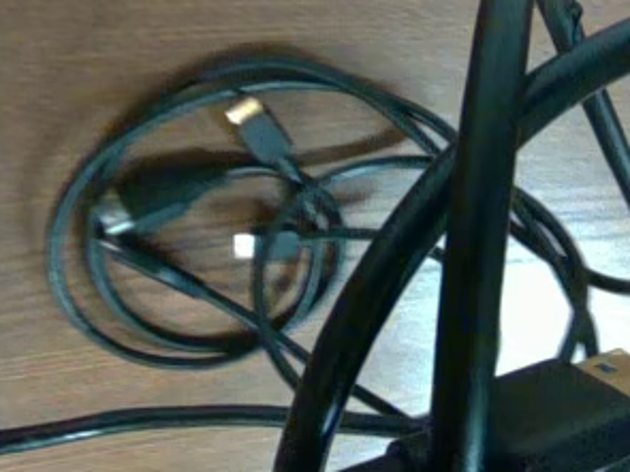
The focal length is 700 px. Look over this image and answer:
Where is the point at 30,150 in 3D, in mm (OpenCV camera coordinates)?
(-108, -32, 263)

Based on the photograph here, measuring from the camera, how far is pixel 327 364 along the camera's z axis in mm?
88

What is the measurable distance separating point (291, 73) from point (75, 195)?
97mm

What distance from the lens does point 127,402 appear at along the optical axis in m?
0.305

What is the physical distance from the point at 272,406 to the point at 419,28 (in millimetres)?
179

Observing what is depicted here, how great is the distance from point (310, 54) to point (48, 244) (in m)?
0.129

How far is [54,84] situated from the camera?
10.19 inches

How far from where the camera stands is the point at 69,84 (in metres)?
0.260

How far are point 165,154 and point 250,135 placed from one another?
35 millimetres

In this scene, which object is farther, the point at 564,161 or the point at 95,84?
the point at 564,161

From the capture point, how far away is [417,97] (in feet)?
0.991

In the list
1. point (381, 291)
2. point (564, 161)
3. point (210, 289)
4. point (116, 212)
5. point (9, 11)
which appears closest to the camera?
point (381, 291)

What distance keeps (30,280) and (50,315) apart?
0.017m

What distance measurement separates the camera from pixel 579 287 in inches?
13.53

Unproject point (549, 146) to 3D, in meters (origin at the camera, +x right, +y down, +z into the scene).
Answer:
(0.109, -0.041, 0.327)

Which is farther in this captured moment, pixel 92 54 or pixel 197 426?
pixel 197 426

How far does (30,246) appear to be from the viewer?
27.3 centimetres

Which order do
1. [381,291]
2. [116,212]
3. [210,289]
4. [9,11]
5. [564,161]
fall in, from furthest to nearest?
[564,161], [210,289], [116,212], [9,11], [381,291]

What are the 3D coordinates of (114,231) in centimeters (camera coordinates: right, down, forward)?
(-8.0, -0.1, 27.6)

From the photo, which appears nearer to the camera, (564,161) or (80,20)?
(80,20)

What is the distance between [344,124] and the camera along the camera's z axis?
29.6cm

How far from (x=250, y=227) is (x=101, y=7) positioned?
0.102 meters

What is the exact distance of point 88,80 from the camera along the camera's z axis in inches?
10.31
